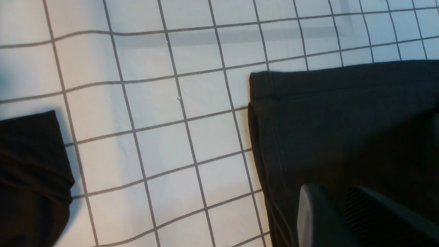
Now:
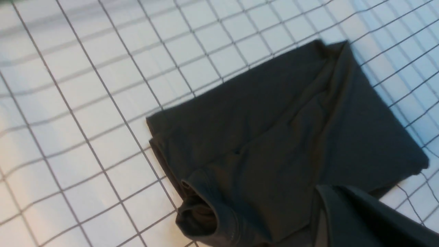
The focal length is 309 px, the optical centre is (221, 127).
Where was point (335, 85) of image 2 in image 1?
out of view
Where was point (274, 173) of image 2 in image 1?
out of view
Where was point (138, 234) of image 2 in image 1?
out of view
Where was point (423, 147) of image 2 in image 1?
out of view
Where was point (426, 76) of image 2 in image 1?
out of view
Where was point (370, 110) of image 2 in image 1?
out of view
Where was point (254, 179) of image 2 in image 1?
out of view
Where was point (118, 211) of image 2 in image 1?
out of view
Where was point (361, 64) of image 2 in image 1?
out of view
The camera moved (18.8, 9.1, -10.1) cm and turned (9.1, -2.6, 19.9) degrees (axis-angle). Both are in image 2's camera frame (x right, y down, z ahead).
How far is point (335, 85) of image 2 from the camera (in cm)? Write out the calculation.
Match in image 1: out of view, so can't triangulate
Estimated depth: about 43.0 cm
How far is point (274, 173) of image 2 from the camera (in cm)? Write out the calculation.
Match in image 1: out of view, so can't triangulate
Estimated depth: about 36.6 cm
